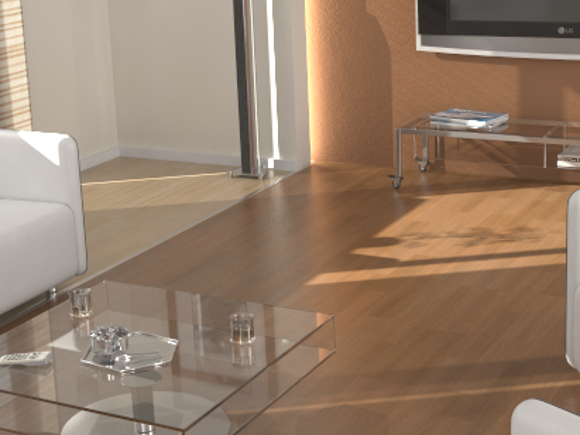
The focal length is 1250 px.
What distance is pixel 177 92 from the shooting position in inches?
287

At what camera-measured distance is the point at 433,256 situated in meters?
5.51

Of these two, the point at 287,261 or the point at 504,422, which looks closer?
the point at 504,422

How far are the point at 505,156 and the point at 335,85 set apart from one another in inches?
45.1

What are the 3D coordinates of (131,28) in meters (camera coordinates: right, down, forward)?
(-0.94, -1.11, 7.33)

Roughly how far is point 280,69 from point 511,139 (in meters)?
1.41

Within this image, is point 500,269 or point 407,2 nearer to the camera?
point 500,269

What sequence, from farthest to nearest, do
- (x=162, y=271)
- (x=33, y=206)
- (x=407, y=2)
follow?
(x=407, y=2), (x=162, y=271), (x=33, y=206)

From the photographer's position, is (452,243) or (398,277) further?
(452,243)

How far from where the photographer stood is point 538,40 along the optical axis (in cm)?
641

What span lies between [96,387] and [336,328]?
1395mm

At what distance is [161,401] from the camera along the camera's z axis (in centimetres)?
343

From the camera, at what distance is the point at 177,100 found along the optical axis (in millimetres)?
7313

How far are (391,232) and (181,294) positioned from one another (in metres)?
1.83

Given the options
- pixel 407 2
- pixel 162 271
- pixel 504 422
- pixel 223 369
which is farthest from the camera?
pixel 407 2

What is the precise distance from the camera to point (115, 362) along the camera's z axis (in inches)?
146

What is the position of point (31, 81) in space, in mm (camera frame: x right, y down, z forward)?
(-1423, -750, 6804)

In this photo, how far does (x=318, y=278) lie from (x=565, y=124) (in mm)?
1809

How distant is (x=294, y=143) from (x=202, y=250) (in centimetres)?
150

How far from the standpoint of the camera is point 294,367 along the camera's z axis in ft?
12.5

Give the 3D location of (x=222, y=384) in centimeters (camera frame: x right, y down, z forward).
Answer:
(-19, 47, 353)

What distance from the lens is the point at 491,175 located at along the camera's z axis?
6.79 metres

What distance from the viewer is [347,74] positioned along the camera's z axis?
23.1 feet
